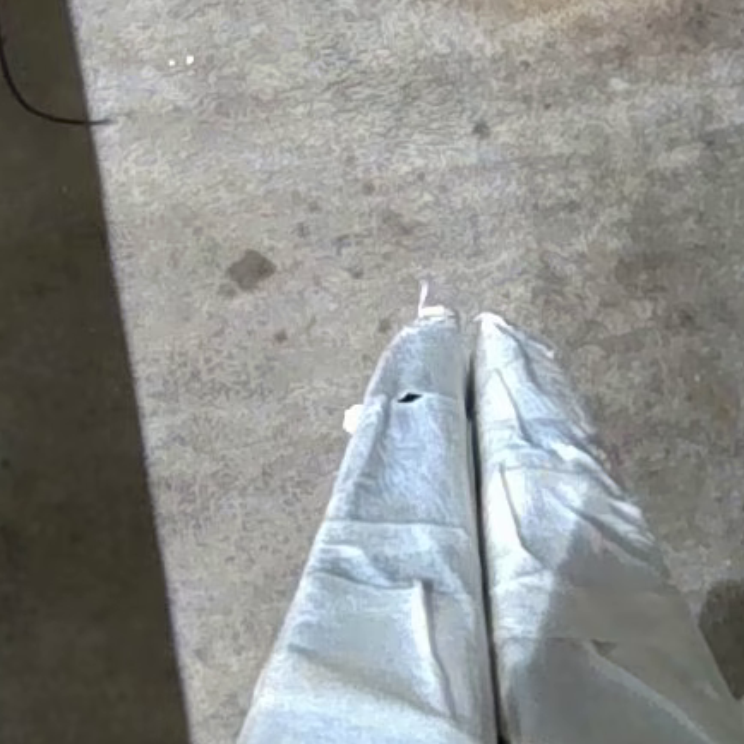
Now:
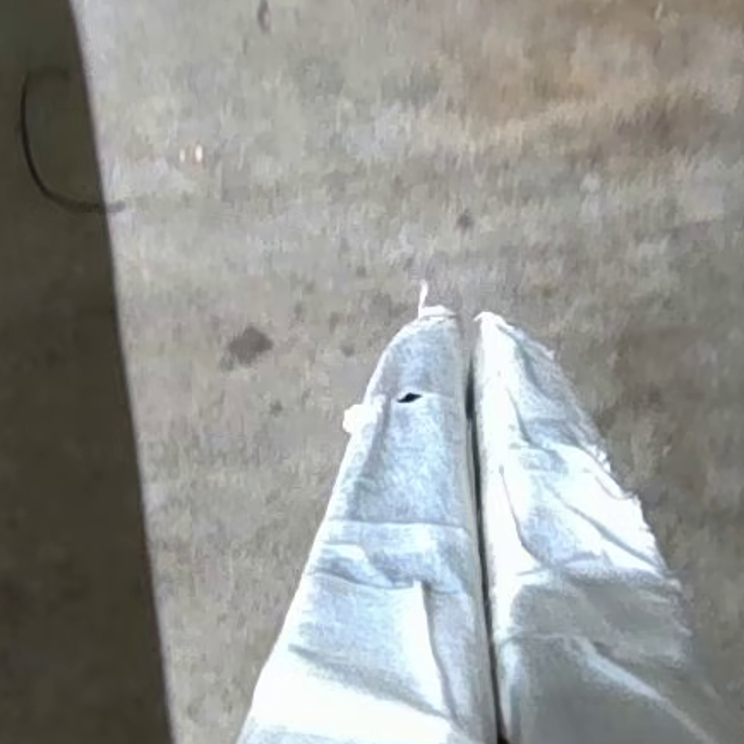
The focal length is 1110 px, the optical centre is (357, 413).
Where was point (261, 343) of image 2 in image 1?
[263, 268]
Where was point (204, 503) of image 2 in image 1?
[208, 438]
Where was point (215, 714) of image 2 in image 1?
[225, 656]
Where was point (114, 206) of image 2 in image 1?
[99, 121]
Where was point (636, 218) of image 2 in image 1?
[668, 123]
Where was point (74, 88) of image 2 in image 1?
out of view
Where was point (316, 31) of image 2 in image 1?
out of view
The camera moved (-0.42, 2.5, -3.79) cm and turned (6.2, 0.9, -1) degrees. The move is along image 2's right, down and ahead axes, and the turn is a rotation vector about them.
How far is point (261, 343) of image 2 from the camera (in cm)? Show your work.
In image 1: (263, 268)
Lens distortion: small
With the camera's turn undone = (263, 268) rotated by (-6.2, -0.9, 1) degrees = (248, 387)
Disparity in y = 387 - 343 = 44 px
Pixels from centre = 387 - 413 = -26 px
Depth = (focal length * move down - pixels from centre * move ahead) / disparity = (1110 * 2.5 - (-26) * (-3.79)) / 44 = (2775 - 98.54) / 44 = 2676.46 / 44 = 60.8 cm
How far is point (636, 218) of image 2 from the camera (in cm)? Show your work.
In image 1: (668, 123)
Lens distortion: small
With the camera's turn undone = (668, 123) rotated by (-6.2, -0.9, 1) degrees = (647, 254)
Disparity in y = 254 - 218 = 36 px
Pixels from centre = 254 - 413 = -159 px
Depth = (focal length * move down - pixels from centre * move ahead) / disparity = (1110 * 2.5 - (-159) * (-3.79)) / 36 = (2775 - 602.61) / 36 = 2172.39 / 36 = 60.3 cm
